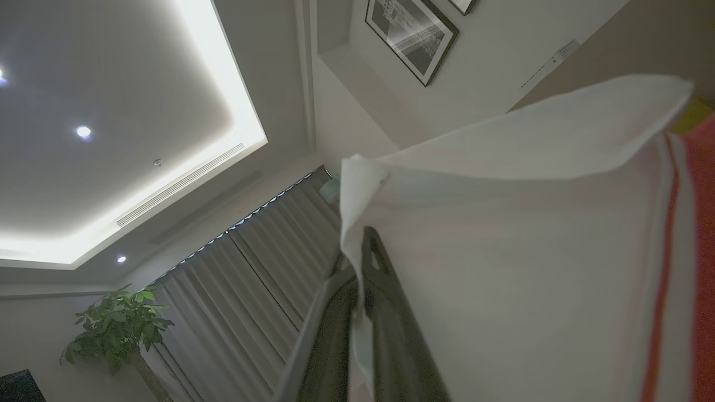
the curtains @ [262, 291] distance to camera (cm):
335.9
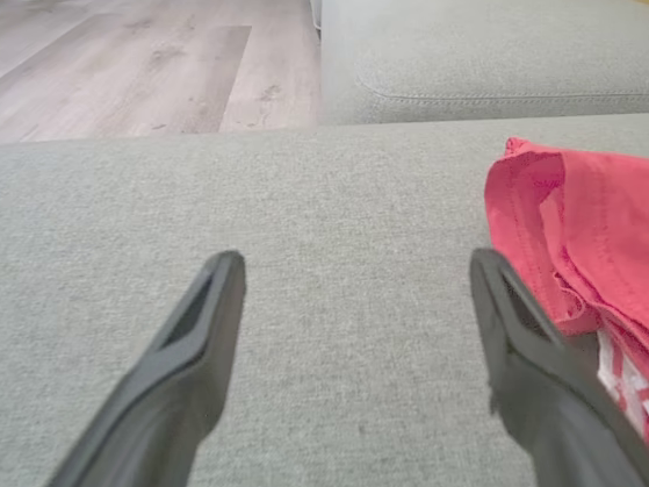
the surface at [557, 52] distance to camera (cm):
62.8
